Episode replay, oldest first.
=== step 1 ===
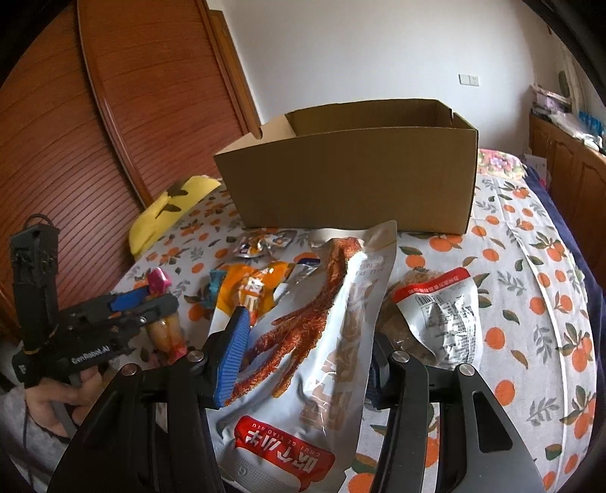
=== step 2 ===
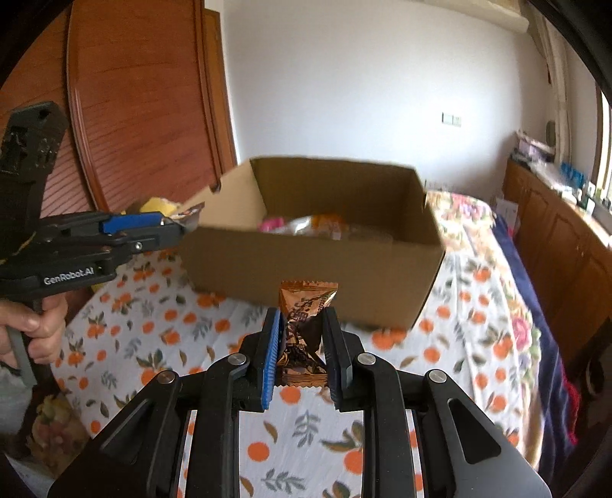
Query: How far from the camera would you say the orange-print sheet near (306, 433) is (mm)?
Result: 170
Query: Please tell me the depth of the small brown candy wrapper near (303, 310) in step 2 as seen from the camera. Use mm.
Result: 119
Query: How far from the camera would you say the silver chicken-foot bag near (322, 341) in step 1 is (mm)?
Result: 97
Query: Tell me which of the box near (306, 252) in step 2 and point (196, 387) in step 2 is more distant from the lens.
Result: box near (306, 252) in step 2
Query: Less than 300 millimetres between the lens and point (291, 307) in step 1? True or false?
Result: true
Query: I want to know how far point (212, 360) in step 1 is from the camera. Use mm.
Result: 76
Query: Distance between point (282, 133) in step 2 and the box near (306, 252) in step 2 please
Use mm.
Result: 2002
